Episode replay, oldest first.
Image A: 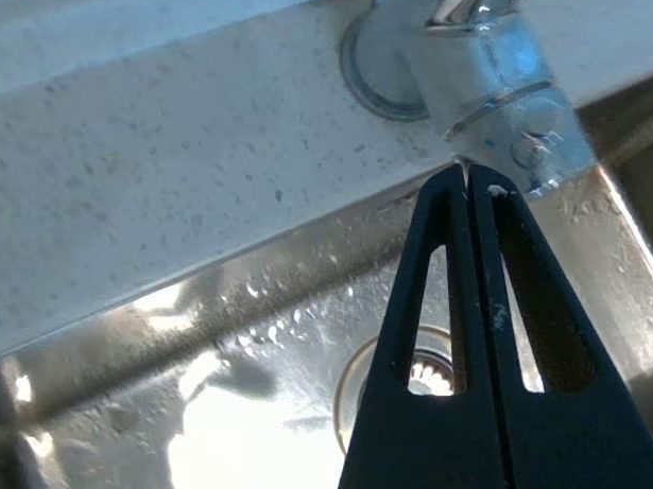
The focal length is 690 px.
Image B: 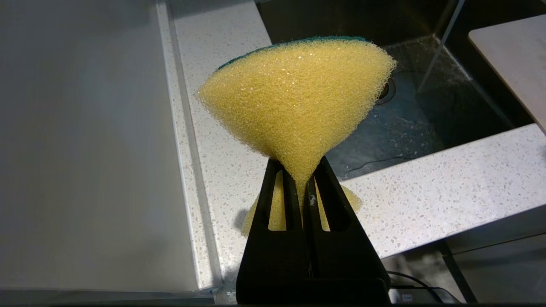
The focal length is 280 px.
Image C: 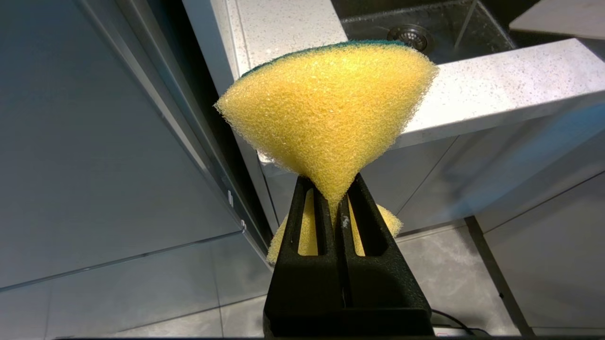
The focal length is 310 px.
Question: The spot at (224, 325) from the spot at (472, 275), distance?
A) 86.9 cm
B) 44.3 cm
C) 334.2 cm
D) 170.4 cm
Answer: A

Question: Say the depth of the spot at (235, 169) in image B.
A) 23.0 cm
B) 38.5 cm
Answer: B

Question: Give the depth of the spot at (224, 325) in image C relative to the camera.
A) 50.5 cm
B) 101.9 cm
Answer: B

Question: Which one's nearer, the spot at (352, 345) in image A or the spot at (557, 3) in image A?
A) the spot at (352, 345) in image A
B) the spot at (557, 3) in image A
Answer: B

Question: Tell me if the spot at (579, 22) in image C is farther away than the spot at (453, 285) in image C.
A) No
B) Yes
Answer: A

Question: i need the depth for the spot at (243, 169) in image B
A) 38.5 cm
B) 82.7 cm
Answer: A

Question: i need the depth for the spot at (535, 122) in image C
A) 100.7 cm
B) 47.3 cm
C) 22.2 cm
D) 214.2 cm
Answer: B

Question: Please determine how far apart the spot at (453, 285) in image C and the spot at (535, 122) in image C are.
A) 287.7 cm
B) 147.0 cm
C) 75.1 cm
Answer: C

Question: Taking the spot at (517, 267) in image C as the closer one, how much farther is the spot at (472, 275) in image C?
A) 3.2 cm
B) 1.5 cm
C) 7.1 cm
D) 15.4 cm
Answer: D

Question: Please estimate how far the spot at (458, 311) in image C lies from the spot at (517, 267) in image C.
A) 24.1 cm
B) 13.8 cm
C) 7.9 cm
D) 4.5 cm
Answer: A

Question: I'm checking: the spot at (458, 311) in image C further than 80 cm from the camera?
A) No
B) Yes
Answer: B

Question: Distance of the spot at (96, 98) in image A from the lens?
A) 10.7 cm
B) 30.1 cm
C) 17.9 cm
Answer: B

